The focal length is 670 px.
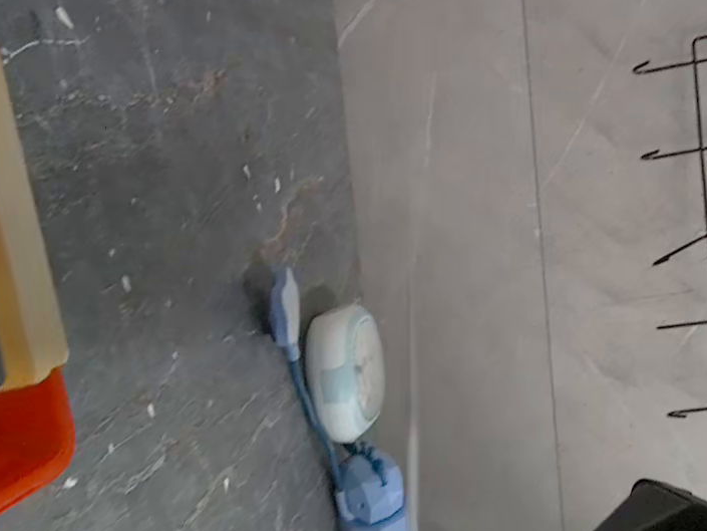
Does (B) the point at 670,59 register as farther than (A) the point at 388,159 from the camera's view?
No

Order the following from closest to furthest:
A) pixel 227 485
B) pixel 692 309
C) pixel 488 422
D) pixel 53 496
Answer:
1. pixel 53 496
2. pixel 227 485
3. pixel 692 309
4. pixel 488 422

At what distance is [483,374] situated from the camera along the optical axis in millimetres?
695

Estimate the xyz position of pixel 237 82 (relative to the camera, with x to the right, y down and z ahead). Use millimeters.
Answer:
(-71, -107, 458)

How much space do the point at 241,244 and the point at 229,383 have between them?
0.276 feet

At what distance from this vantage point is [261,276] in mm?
456

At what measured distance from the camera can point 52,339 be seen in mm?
209

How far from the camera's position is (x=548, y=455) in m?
0.67

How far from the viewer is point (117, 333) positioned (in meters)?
0.31

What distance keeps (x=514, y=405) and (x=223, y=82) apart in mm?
423

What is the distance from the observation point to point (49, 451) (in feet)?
0.70

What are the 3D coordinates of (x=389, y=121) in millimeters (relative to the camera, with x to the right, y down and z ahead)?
(42, -137, 726)

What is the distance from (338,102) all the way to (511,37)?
0.611ft

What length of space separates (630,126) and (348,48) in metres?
0.30

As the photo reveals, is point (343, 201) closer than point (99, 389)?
No

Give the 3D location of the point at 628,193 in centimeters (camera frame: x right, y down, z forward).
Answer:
(27.1, -6.5, 64.9)

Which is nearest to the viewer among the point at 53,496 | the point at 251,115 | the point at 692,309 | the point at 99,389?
the point at 53,496

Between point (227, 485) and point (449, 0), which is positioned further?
point (449, 0)

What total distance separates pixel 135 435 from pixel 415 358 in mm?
440

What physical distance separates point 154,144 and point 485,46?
0.43 meters

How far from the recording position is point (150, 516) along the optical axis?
0.32 m

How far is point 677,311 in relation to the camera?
2.072ft

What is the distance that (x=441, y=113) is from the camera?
0.71 metres
